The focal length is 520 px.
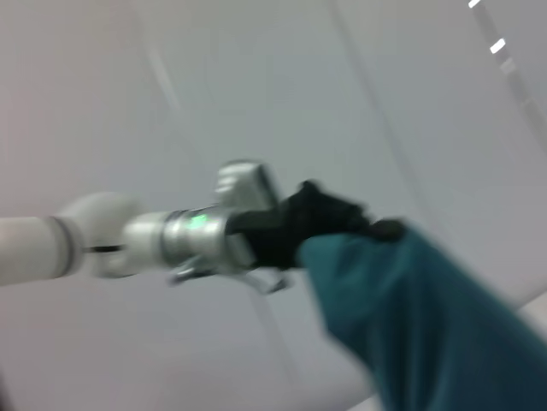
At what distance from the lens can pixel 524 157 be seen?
1.111 meters

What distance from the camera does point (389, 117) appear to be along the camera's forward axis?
3.357ft

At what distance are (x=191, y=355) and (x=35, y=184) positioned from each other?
34.1cm

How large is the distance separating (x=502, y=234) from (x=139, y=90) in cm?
74.2

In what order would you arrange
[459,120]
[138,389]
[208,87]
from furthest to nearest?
[459,120], [208,87], [138,389]

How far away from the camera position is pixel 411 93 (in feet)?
3.459

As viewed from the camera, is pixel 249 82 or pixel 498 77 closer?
pixel 249 82

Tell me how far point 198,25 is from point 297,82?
0.671 feet

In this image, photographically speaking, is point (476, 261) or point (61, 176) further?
point (476, 261)

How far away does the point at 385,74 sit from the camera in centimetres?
104.3

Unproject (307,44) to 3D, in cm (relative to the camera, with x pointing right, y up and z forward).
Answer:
(5.6, 31.4, 100.2)

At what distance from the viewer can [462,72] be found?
1.111m

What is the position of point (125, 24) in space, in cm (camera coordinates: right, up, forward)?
(-26.1, 31.3, 89.2)

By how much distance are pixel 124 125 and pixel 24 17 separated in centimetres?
23.0

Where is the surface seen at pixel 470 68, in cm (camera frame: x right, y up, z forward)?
(41.2, 29.8, 112.0)

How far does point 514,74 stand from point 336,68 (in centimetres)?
38.5

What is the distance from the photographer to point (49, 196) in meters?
0.765

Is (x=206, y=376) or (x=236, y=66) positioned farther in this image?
(x=236, y=66)

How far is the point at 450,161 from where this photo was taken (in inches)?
41.09

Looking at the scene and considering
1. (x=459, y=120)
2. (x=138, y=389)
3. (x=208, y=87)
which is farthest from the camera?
(x=459, y=120)

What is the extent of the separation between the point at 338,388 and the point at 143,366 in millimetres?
317

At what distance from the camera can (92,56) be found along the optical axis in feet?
2.812

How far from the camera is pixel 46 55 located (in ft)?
2.722
